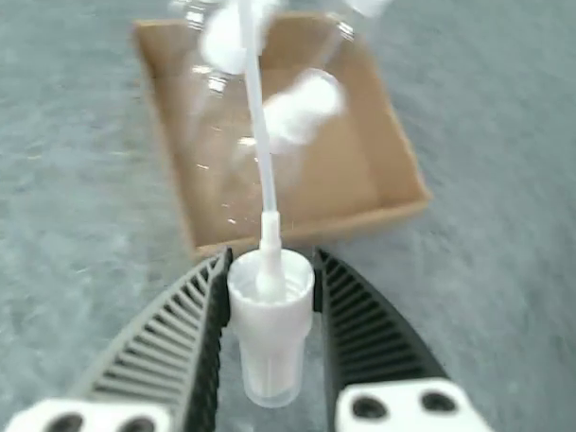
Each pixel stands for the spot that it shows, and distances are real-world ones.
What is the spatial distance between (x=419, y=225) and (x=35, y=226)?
27.4cm

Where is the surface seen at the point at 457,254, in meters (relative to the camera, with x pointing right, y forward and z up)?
(0.136, 0.342, -0.031)

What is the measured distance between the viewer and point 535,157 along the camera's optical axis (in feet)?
1.342

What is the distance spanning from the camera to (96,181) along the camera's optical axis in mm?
290

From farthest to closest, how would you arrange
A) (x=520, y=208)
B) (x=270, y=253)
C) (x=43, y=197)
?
(x=520, y=208)
(x=43, y=197)
(x=270, y=253)

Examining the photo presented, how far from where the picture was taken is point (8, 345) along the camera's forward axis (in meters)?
0.239

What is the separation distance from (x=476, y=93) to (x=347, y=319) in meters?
0.391

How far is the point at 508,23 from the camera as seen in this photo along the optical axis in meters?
0.485

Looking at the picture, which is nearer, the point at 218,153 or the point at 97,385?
the point at 97,385

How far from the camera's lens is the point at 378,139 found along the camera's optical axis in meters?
0.323

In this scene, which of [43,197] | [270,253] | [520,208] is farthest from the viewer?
[520,208]

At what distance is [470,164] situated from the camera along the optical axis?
38.4 cm

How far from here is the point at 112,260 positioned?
0.893 feet

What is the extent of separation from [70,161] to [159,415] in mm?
261

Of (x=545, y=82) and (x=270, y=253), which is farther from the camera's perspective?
(x=545, y=82)

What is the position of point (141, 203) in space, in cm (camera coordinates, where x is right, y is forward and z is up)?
(-10.0, 29.2, 0.8)

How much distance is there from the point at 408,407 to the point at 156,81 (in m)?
0.306

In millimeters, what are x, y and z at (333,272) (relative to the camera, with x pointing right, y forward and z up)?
(13, 124, -17)

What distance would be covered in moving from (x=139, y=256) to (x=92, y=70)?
0.152 meters

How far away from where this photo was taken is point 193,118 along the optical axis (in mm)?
324

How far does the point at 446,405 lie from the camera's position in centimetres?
7.8

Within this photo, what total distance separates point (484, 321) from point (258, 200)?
194 mm

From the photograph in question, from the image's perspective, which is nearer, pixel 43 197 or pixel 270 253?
pixel 270 253
